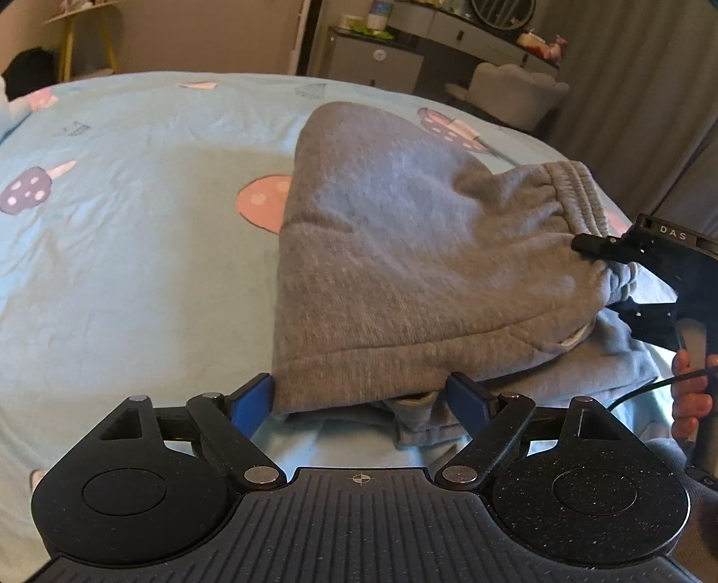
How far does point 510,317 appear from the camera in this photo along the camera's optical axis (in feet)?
0.53

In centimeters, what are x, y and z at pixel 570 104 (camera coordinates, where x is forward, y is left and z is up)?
(125.0, -104.5, 101.3)

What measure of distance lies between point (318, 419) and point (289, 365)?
41 mm

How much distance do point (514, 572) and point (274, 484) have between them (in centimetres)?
4.8

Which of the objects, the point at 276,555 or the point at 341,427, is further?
the point at 341,427

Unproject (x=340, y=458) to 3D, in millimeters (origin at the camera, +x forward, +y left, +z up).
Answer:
(149, 11, -73)

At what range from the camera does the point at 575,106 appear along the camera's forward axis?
4.010 ft

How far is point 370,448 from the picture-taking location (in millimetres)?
156

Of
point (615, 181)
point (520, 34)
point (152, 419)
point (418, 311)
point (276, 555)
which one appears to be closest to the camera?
point (276, 555)

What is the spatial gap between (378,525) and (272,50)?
6.408 feet

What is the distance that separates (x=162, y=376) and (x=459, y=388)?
141 millimetres

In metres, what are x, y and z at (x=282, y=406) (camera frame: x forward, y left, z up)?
(0.130, 0.033, -0.042)

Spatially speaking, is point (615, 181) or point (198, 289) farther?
point (615, 181)

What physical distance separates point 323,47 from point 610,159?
1371 millimetres

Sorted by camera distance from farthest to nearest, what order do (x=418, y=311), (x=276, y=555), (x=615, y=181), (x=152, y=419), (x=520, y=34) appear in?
(x=520, y=34) → (x=615, y=181) → (x=418, y=311) → (x=152, y=419) → (x=276, y=555)

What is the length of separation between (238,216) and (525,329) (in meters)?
0.20

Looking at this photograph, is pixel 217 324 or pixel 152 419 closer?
pixel 152 419

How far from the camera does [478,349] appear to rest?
0.15 meters

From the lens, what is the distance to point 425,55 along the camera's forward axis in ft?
3.98

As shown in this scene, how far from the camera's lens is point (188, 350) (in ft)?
0.52

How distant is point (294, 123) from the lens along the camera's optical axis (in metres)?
0.35

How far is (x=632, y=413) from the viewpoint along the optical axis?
0.21m

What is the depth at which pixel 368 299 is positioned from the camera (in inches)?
5.79
